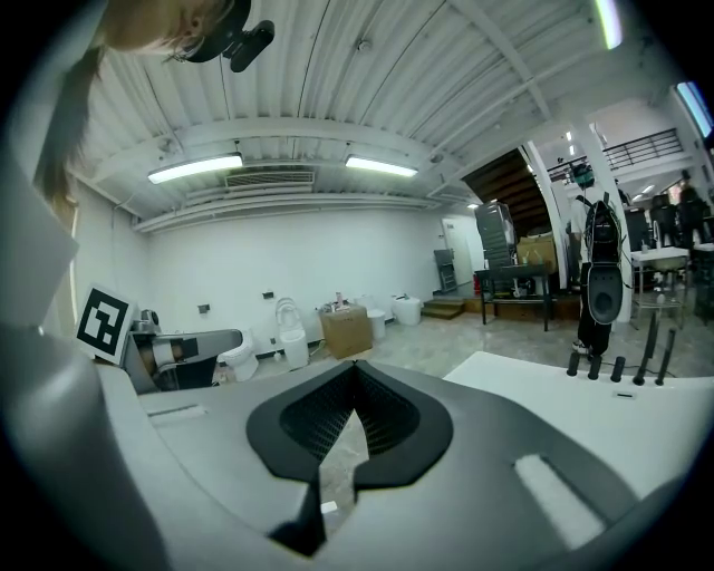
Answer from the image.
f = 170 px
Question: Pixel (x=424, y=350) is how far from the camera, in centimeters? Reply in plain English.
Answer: Pixel (x=424, y=350) is at a depth of 198.0 centimeters.

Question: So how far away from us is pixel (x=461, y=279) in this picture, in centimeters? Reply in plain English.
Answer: Pixel (x=461, y=279) sits 448.0 centimeters from the camera.

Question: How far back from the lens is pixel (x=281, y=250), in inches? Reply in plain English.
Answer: Pixel (x=281, y=250) appears at a camera distance of 105.4 inches.

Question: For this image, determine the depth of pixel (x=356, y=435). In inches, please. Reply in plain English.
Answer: The distance between the lens and pixel (x=356, y=435) is 35.7 inches.

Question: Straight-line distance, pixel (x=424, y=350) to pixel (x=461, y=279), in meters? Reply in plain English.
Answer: distance from pixel (x=424, y=350) to pixel (x=461, y=279) is roughly 3.400 meters

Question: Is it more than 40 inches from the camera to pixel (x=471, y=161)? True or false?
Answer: true

